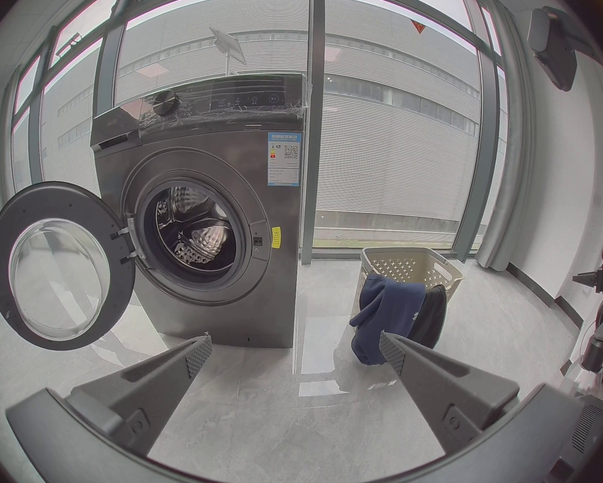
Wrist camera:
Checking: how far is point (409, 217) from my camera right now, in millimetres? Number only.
1329

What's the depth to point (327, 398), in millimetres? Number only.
471

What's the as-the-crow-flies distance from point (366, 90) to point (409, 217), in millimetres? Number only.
975

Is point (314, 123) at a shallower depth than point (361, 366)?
No

